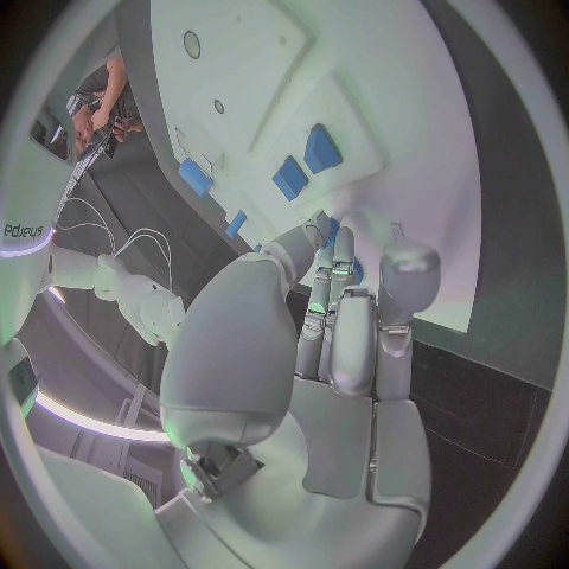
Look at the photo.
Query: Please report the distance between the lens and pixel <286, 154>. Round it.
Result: Pixel <286, 154> sits about 0.11 m away.
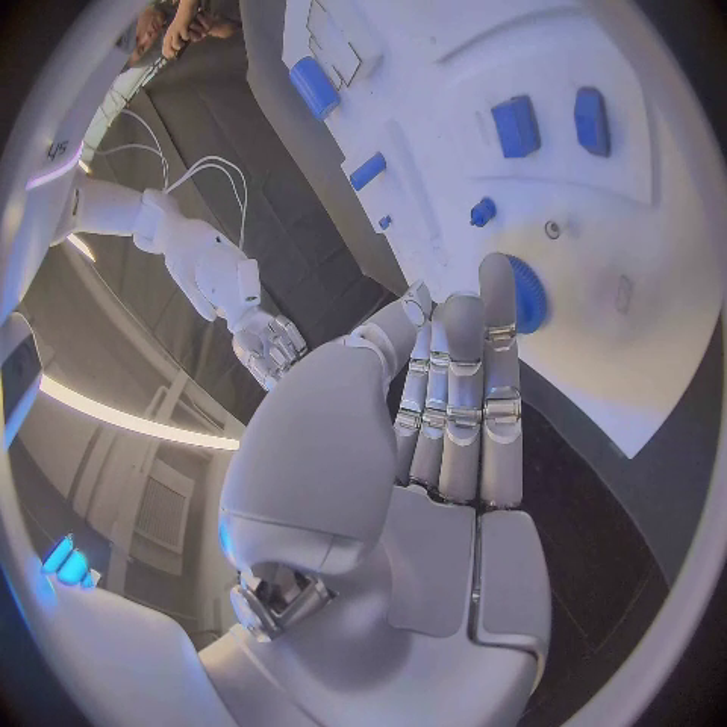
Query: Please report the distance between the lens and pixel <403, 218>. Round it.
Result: Pixel <403, 218> sits about 0.23 m away.
